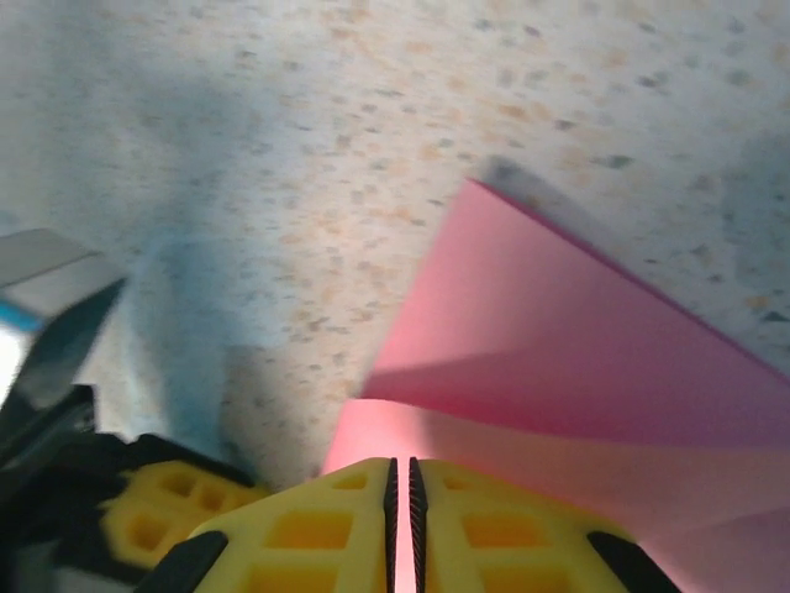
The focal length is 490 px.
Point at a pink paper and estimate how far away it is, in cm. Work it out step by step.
Location: (522, 332)
Endpoints: (413, 286), (730, 445)
Apparent size = √((730 - 413)² + (445 - 286)²) = 355 px
Physical size ≈ 6.6 cm
Distance from the camera = focal length · physical size / apparent size = 490 · 6.6 / 355 = 9.1 cm
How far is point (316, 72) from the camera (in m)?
0.121
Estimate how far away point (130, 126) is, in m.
0.187
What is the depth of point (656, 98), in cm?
7.6
